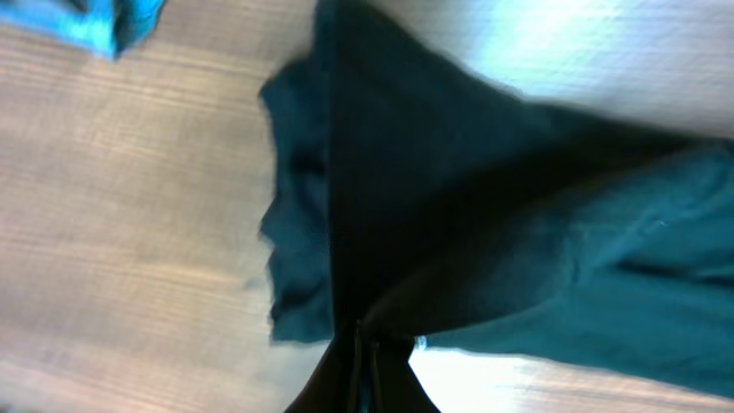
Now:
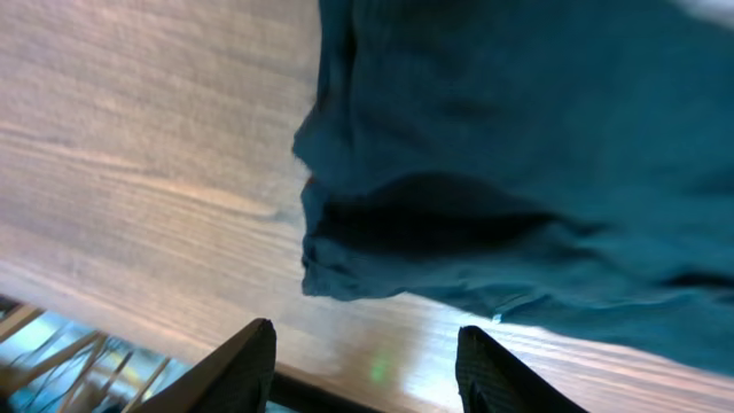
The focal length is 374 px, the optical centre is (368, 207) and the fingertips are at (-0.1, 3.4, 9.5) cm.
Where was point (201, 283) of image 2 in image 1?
[180, 354]
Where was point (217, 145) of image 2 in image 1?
[200, 230]
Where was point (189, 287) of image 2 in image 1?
[169, 359]
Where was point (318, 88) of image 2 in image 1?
[275, 188]
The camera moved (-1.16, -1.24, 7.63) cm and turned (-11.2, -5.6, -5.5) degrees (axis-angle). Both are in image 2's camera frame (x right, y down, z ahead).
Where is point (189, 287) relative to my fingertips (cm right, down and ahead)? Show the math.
In image 1: (169, 359)
Lens distortion: small
With the camera's turn undone = (169, 359) rotated by (11.2, 5.6, 5.5) degrees = (214, 259)
Parallax in y = 259 - 287 = -28 px
Pixels from centre = 259 - 207 = 52 px
Depth = (focal length × move down - pixels from centre × move ahead) / parallax = (374 × (-1.24) - 52 × 7.63) / (-28) = (-463.76 - 396.76) / (-28) = -860.52 / (-28) = 30.7 cm
Right of the camera = (x - centre x) × depth / focal length = (189 - 368) × 30.7 / 374 = -14.7 cm
Down from the camera = (y - centre y) × depth / focal length = (287 - 207) × 30.7 / 374 = 6.6 cm
Offset = (right, down, depth) - fingertips = (-14.7, 6.6, 30.7) - (-0.1, 3.4, 9.5) = (-14.6, 3.2, 21.2) cm
Between the fingers? no
